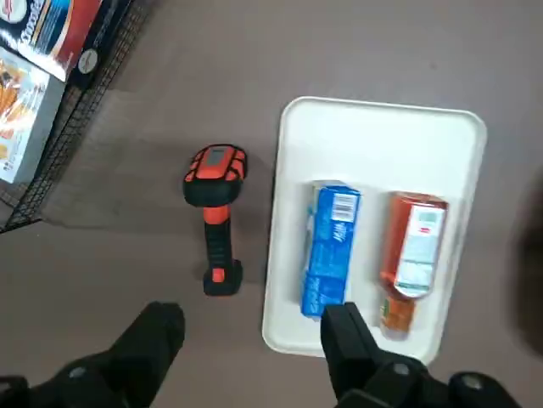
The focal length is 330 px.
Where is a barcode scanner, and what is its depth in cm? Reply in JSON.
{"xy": [215, 176], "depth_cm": 37.9}
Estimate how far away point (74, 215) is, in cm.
48.9
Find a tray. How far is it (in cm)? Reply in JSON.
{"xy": [379, 148], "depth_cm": 43.8}
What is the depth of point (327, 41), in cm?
41.5
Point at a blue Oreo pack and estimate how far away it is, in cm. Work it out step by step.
Position in the image: (334, 206)
Endpoints: (308, 246), (350, 253)
Span in the image = √((350 − 308)² + (253 − 246)²) = 43 px
True span ≈ 5.3 cm
Depth = focal length × true span / span in the image = 330 × 5.3 / 43 = 40.7 cm
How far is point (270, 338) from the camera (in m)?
0.51
